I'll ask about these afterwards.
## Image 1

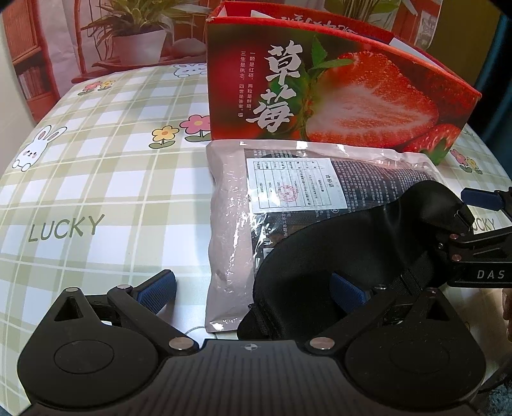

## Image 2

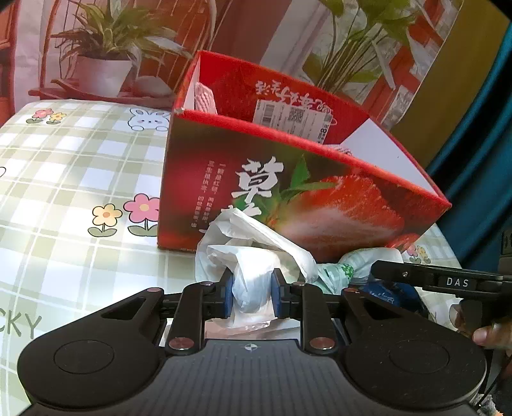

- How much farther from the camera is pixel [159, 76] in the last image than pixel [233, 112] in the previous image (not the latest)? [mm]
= 203
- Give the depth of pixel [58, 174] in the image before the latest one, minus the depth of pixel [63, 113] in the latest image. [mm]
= -74
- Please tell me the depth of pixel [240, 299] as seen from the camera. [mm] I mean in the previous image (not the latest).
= 133
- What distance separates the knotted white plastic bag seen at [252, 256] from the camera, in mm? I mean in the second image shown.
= 134
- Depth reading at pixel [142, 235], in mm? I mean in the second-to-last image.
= 163
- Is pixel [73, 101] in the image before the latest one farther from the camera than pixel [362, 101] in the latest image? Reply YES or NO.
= NO
